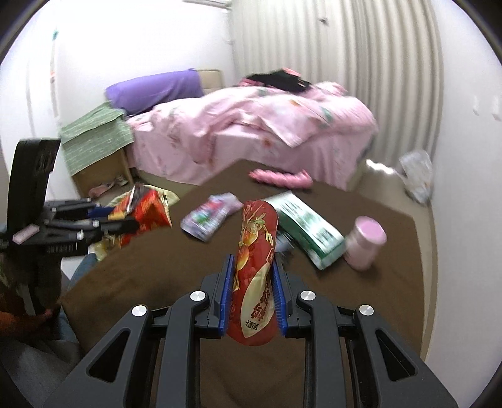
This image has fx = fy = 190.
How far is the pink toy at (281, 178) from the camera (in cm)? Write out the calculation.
Real span ~ 14.6 cm
Endpoints: (251, 178), (312, 179)
Span in pixels = sqrt((312 - 251)**2 + (179 - 178)**2) = 61 px
Distance from the camera = focal length * real span / span in pixels = 190 * 14.6 / 61 = 45.5 cm
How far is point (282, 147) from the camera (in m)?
0.54
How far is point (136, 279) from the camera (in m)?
0.25
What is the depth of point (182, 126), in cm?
67.9
